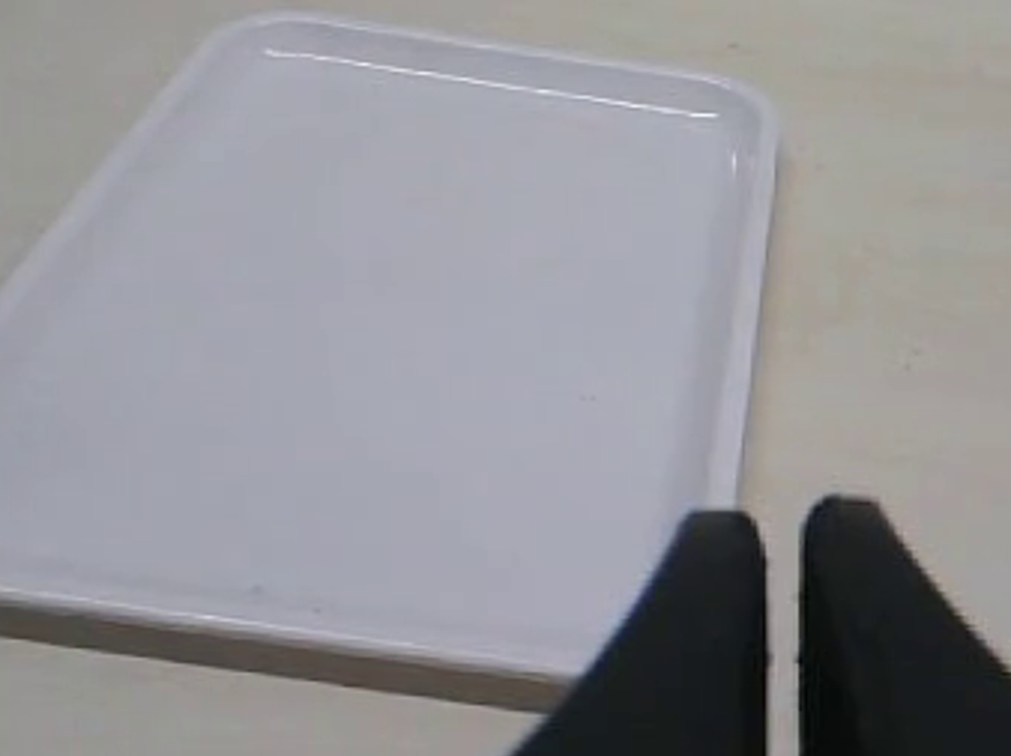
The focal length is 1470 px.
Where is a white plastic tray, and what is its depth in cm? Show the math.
Pixel: (372, 366)
Edge pixels: (5, 287), (745, 396)
Span in the image = sqrt((745 - 5)^2 + (396 - 287)^2) = 748 px
Physical span: about 19.8 cm
Depth = focal length * physical span / span in the image = 1470 * 19.8 / 748 = 38.9 cm
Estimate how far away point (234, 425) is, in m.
0.373
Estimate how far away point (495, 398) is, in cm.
39.3
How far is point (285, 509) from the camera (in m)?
0.353
